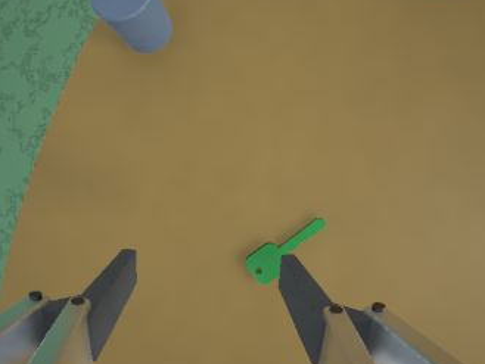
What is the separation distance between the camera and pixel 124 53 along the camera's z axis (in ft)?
0.61

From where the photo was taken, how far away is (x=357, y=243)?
20.7cm

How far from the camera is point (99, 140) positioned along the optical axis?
0.19m

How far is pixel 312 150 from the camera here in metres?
0.20

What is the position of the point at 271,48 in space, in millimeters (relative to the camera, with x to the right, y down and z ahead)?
(19, -80, 190)

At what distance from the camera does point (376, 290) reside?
0.21 metres

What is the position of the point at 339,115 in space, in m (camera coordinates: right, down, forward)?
(0.060, -0.040, 0.196)

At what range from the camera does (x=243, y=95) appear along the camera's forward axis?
19.2cm

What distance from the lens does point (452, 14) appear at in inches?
7.58

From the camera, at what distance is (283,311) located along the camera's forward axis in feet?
0.69

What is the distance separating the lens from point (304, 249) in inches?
8.06

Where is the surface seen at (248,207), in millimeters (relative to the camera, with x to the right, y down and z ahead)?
(4, 15, 200)
